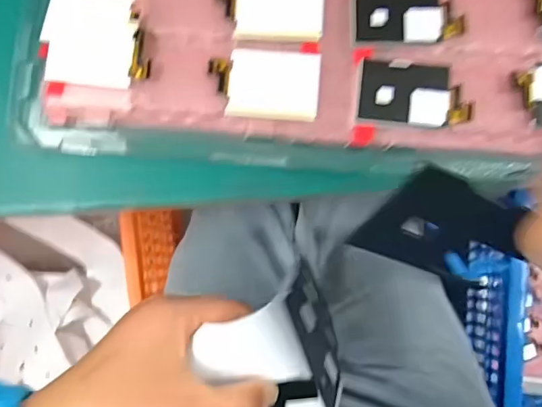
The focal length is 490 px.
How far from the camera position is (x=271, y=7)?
266 mm

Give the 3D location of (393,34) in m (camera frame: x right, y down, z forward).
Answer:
(0.065, -0.090, 0.262)

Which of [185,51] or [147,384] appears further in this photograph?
[185,51]

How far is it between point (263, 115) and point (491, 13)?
0.135 m

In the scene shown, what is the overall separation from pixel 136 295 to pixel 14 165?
941mm

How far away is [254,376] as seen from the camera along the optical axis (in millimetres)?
257

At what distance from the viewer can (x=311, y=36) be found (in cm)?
26.4

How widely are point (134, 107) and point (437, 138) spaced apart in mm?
162

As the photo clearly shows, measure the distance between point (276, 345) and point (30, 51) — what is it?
0.701 ft

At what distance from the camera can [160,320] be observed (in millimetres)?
245

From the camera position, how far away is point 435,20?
0.858ft

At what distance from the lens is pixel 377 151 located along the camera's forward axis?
10.51 inches

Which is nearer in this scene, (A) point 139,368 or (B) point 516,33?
(A) point 139,368

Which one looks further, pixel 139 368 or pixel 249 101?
pixel 249 101

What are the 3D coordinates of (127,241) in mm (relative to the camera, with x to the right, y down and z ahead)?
(-179, 46, 603)

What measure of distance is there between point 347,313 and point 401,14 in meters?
0.286

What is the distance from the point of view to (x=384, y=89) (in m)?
0.256

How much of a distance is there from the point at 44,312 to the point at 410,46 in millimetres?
792

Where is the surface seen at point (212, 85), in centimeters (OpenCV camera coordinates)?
(-3.1, -6.3, 26.0)

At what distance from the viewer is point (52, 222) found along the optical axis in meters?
0.858

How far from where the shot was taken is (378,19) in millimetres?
262
